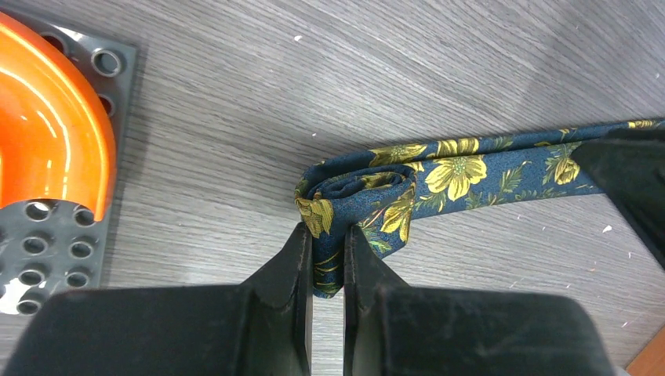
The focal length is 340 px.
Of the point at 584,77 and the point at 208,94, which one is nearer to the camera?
the point at 208,94

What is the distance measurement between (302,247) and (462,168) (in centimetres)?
12.9

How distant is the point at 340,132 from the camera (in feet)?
0.579

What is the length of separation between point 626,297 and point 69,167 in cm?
50.0

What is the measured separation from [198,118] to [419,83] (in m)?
0.113

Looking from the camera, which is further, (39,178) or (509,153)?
(509,153)

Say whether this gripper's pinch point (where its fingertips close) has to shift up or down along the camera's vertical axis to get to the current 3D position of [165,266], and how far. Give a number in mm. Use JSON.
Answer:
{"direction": "down", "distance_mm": 22}

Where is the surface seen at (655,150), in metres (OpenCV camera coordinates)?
(0.144, -0.018, 0.149)

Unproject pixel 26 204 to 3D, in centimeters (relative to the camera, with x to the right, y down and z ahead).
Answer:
(-11.8, 0.6, 12.9)

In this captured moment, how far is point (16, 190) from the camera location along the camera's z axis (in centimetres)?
11.6

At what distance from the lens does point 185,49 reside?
13.8 cm

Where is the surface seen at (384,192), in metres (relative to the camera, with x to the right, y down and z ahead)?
(0.022, 0.001, 0.140)

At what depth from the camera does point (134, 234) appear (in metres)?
0.162

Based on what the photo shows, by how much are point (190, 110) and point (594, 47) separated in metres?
0.239

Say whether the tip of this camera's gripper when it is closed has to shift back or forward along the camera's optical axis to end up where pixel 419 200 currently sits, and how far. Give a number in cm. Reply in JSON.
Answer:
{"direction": "forward", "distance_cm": 4.9}

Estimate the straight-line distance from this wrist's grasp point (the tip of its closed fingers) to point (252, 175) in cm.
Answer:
5.0

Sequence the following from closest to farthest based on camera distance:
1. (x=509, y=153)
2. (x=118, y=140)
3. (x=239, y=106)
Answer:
(x=118, y=140)
(x=239, y=106)
(x=509, y=153)

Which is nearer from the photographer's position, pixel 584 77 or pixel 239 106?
pixel 239 106

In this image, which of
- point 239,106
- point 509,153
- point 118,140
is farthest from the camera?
point 509,153

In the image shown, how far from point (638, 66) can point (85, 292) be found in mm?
318

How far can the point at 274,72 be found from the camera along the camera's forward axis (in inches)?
6.04

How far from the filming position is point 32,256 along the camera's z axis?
14.1 cm

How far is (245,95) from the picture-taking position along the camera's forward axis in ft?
0.503

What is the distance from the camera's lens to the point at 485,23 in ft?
0.582

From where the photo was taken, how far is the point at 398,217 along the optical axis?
155 millimetres

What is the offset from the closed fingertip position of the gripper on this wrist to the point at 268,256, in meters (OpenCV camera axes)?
(-0.034, 0.020, 0.044)

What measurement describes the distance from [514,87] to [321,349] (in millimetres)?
214
